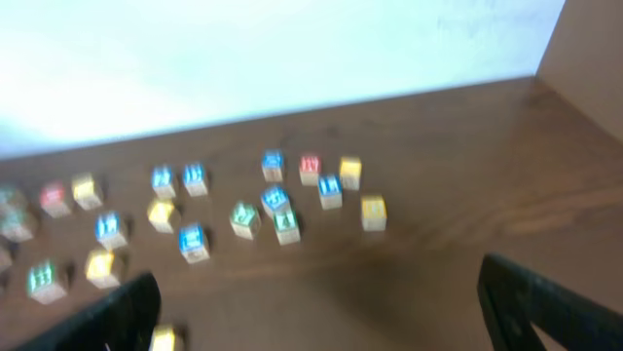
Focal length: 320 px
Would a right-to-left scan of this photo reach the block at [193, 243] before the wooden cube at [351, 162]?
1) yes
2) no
2
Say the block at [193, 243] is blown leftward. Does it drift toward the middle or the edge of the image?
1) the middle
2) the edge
2
